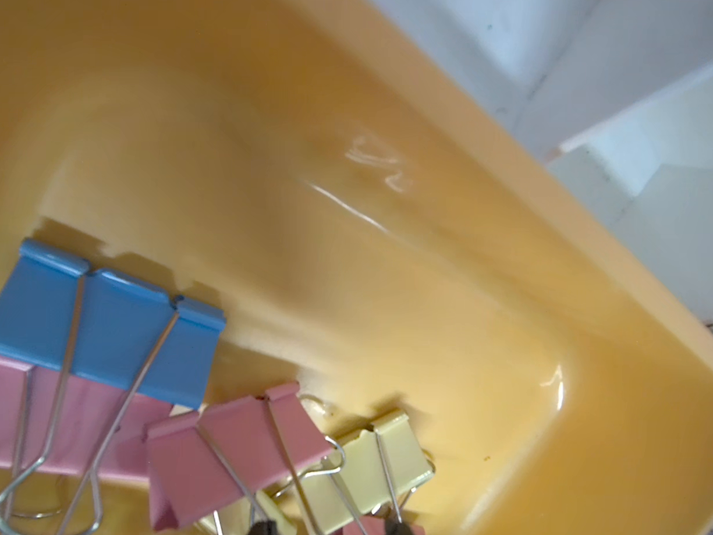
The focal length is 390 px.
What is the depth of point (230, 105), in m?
0.09
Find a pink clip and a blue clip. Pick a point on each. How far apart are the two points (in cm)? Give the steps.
Pink clip: at (194, 486), depth ≈ 10.0 cm
Blue clip: at (128, 306), depth ≈ 10.2 cm
Offset in the image plane ≈ 4.7 cm
Depth offset = 10.2 - 10.0 = 0.2 cm
Distance = √(offset in the image plane² + depth offset²) = √(4.7² + 0.2²) = 4.7 cm
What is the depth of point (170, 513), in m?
0.10
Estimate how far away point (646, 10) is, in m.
0.08
